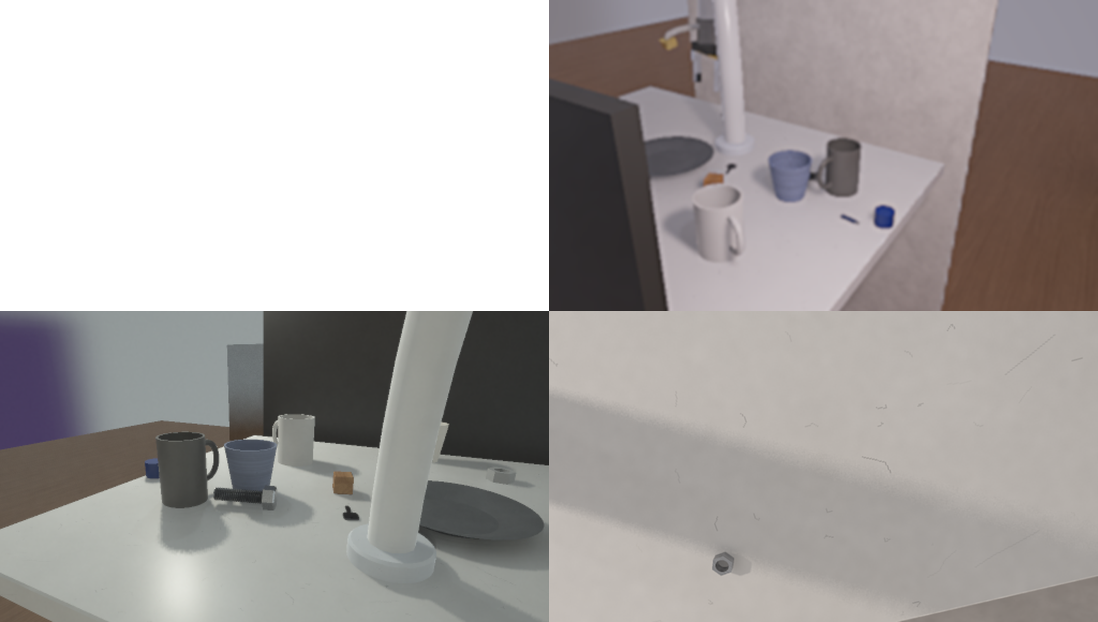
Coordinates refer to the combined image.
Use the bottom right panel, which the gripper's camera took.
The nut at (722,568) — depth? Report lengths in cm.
Approximately 21.1 cm.
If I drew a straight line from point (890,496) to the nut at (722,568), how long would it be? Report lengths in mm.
93 mm or so.
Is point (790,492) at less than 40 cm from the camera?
Yes
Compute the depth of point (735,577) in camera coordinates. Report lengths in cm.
Close to 21.6 cm.
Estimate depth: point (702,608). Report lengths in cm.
About 22.1 cm.
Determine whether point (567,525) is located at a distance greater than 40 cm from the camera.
No
